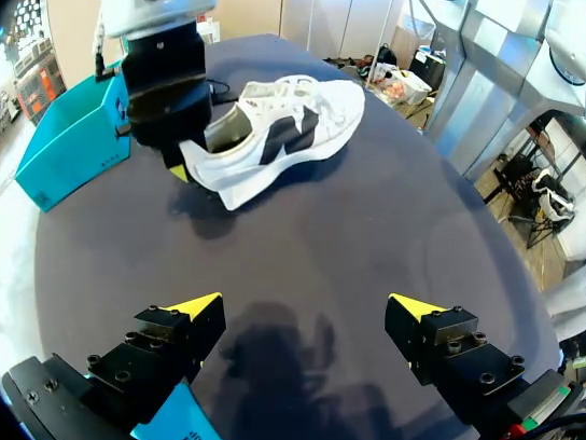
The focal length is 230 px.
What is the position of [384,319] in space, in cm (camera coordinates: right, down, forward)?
(11.9, 13.4, 26.5)

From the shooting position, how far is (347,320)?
266 millimetres

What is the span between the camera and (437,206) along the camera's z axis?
0.365 metres

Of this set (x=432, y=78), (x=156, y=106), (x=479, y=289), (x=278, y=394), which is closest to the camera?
(x=156, y=106)

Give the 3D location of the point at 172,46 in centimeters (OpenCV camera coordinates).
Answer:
(-9.3, -12.7, 11.6)

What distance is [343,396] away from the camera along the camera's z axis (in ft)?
0.705

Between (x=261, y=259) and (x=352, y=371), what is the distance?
19.2 cm

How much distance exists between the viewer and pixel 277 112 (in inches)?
9.83

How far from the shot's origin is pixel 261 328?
0.257m

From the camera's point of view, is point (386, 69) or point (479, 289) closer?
point (479, 289)

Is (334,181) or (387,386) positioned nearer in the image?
(387,386)

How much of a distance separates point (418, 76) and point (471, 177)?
200.6 centimetres

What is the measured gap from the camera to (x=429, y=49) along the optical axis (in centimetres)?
164.2

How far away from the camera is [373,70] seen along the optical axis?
1.918 meters

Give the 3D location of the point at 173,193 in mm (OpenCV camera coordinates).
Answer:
(-202, -43, 346)

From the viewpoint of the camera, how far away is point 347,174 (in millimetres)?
386

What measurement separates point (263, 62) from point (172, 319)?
785 millimetres

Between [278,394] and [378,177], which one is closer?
[278,394]

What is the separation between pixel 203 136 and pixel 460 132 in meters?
0.781

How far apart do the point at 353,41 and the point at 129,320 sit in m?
3.031

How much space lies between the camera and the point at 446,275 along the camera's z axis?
29.9 centimetres

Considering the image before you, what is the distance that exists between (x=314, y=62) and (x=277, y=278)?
71.3cm

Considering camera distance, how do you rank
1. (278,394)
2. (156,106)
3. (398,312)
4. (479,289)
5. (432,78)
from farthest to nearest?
(432,78)
(479,289)
(278,394)
(156,106)
(398,312)
